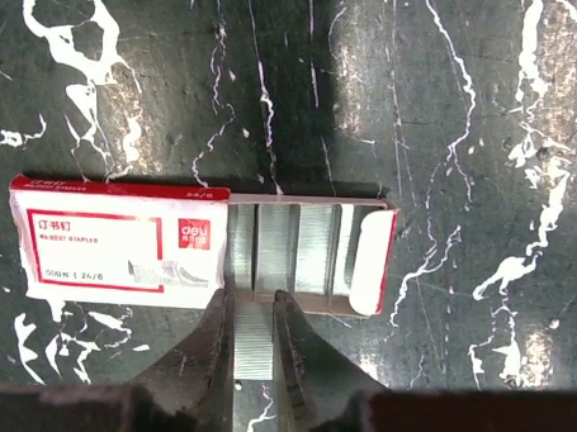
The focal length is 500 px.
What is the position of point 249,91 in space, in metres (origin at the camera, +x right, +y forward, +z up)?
(-0.012, 0.148, 0.037)

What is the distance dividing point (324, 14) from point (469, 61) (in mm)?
44

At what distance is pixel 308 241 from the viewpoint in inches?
6.29

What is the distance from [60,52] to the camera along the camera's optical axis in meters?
0.143

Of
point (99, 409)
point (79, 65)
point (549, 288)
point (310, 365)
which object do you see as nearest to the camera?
point (99, 409)

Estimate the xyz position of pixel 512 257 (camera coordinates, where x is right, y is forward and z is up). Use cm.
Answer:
(7.6, 17.1, -1.4)

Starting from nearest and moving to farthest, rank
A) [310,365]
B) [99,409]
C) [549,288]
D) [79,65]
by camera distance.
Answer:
1. [99,409]
2. [310,365]
3. [79,65]
4. [549,288]

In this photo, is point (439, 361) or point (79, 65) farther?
point (439, 361)

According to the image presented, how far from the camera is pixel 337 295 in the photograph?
166 mm

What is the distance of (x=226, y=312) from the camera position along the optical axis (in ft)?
0.401

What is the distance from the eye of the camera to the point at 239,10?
14.0 centimetres

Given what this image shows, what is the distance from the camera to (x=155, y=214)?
151mm

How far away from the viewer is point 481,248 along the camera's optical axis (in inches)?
6.66

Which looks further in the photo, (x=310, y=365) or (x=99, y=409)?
(x=310, y=365)

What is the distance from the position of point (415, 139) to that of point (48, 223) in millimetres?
116

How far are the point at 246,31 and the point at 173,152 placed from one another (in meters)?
0.042

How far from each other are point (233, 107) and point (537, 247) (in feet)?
0.361

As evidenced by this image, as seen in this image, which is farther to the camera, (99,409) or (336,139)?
(336,139)

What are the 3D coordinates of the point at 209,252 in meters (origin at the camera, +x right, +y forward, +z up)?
(-0.025, 0.156, -0.012)

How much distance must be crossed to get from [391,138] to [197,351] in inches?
3.60

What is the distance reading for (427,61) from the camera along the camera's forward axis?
0.146m

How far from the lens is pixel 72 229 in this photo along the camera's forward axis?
152 millimetres

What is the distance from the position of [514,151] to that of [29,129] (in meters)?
0.150
